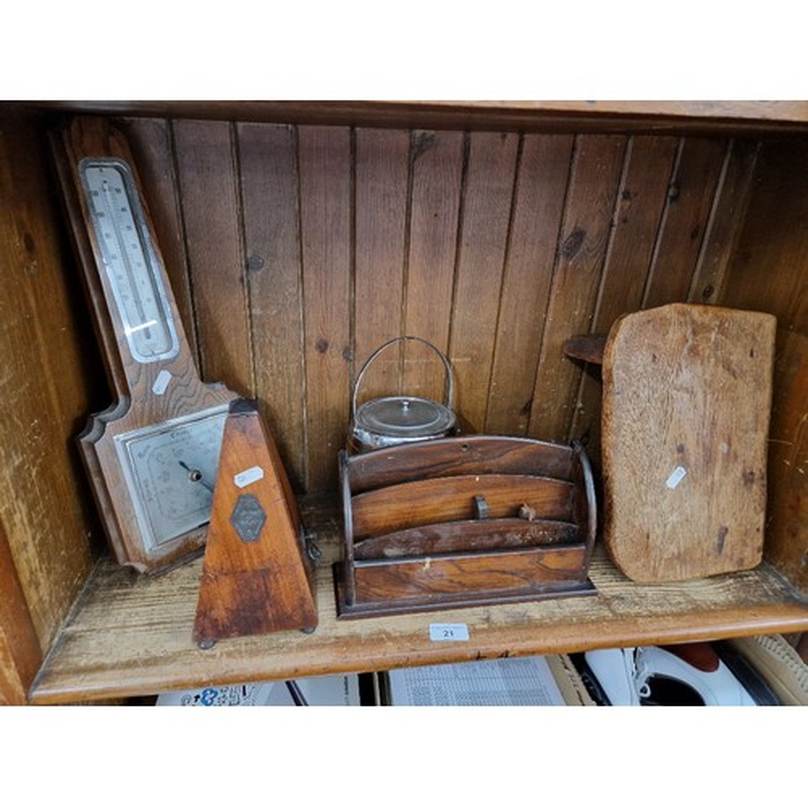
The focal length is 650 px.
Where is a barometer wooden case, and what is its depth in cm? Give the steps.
Location: (139, 364)
Opposite edges: (94, 118), (172, 564)
Size in pixels = √((172 - 94)² + (564 - 118)²) = 453 px
Real size ≈ 49.4 cm
Distance from the camera = focal length × real size / size in pixels = 650 × 49.4 / 453 = 70.9 cm
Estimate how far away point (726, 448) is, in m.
0.784
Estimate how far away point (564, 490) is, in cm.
74.9
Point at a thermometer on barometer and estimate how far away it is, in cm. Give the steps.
Location: (130, 259)
Opposite edges: (99, 159), (159, 359)
Size in pixels = √((159 - 99)² + (359 - 159)²) = 209 px
Real size ≈ 22.3 cm
Distance from the camera = focal length × real size / size in pixels = 650 × 22.3 / 209 = 69.4 cm
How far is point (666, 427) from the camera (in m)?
0.766
